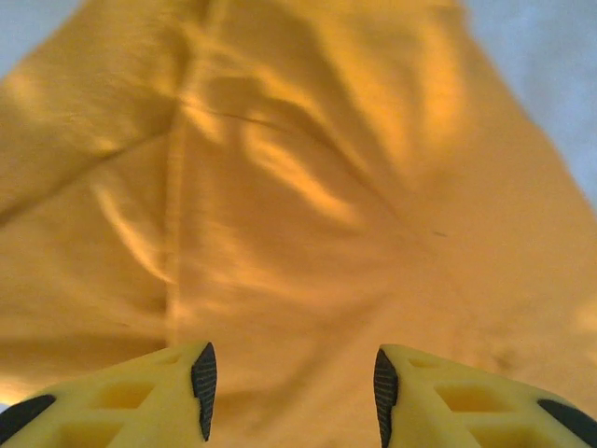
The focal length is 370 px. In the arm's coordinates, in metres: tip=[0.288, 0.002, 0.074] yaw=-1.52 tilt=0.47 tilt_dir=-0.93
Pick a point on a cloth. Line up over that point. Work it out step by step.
Cloth: pixel (301, 186)
Going straight down, the gripper lands at: (245, 296)
Error right in the picture ~ 0.022 m
Error up in the picture ~ 0.041 m
Picture right, in the arm's axes = (cos(yaw), sin(yaw)) = (cos(-1.52), sin(-1.52)) = (0.051, -0.999)
Picture up, in the arm's axes = (-sin(yaw), cos(yaw)) = (0.999, 0.051)
Move = error right * picture right + error up * picture up = 0.022 * (0.051, -0.999) + 0.041 * (0.999, 0.051) = (0.042, -0.020) m
Target = tip + move = (0.288, 0.002) + (0.042, -0.020) = (0.330, -0.018) m
Length of the move = sqrt(0.042**2 + (-0.020)**2) = 0.047 m
Lined up already (within 0.02 m)? 0.047 >= 0.02, so no
